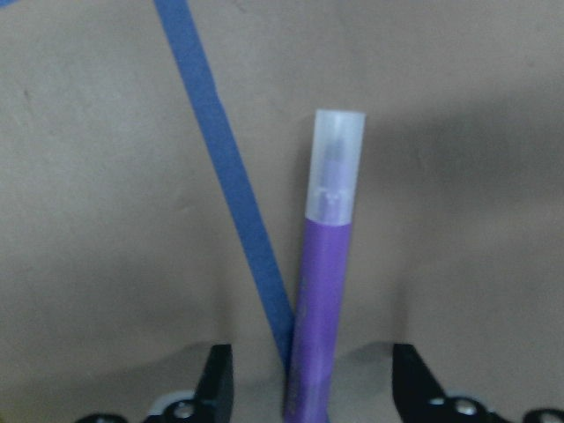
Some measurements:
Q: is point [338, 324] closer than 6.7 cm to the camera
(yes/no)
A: No
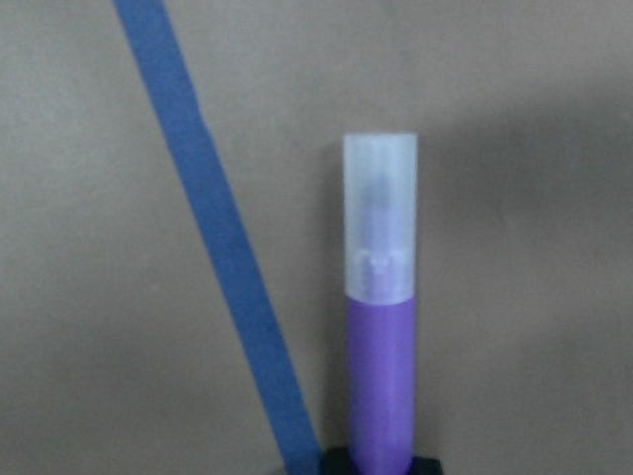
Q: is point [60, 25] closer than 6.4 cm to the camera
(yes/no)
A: No
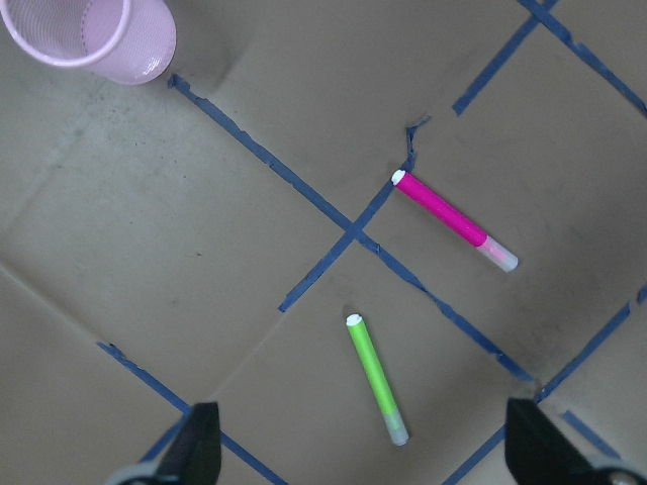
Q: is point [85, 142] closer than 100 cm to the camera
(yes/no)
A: Yes
